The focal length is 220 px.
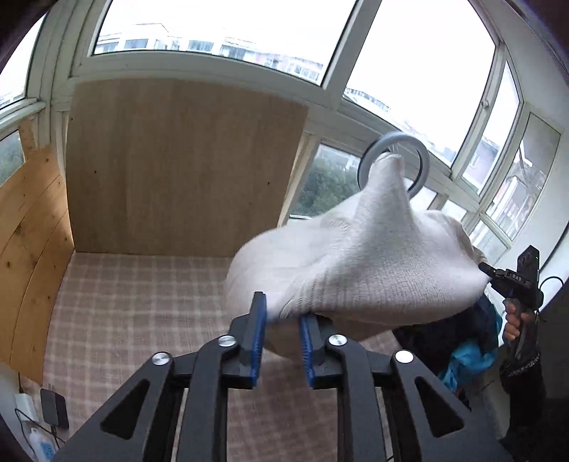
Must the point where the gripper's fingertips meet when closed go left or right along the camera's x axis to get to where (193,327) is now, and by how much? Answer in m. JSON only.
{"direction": "left", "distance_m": 0.174}

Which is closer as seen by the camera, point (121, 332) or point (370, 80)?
point (121, 332)

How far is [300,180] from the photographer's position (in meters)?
0.609

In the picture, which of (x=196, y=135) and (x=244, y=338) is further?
(x=196, y=135)

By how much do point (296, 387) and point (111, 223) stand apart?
0.529 meters

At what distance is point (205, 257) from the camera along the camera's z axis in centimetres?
53.0

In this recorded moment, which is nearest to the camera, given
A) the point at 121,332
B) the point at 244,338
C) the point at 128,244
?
the point at 244,338

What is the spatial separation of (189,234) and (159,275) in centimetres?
12.1

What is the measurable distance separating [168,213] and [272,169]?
0.258 m

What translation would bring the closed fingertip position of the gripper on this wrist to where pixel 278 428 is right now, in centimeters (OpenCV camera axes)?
(-0.6, 29.4, 14.5)

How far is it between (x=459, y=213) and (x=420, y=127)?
998mm

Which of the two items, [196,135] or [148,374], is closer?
[148,374]

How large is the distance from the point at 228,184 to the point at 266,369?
1.283ft

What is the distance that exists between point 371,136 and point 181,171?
51.5 centimetres

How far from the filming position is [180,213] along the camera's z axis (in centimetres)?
44.9

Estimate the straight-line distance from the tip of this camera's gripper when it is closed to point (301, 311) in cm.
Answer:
3.6

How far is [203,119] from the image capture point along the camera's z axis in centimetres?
36.4

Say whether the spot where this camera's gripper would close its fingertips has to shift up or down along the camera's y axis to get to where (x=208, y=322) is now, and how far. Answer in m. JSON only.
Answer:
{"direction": "down", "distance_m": 0.131}

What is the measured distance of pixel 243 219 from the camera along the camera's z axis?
0.520 meters

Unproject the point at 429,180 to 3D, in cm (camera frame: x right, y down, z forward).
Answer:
(67.0, -27.3, 79.8)

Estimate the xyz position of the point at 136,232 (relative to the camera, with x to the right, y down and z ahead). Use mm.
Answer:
(-336, -18, 425)

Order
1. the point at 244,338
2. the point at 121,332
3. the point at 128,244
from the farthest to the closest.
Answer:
the point at 128,244
the point at 121,332
the point at 244,338

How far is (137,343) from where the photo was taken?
0.306 metres

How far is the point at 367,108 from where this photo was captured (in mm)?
555

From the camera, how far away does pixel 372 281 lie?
101 mm

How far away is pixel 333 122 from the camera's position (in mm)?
489

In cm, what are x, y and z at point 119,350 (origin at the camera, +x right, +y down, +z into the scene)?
(-29.8, 20.3, 27.7)
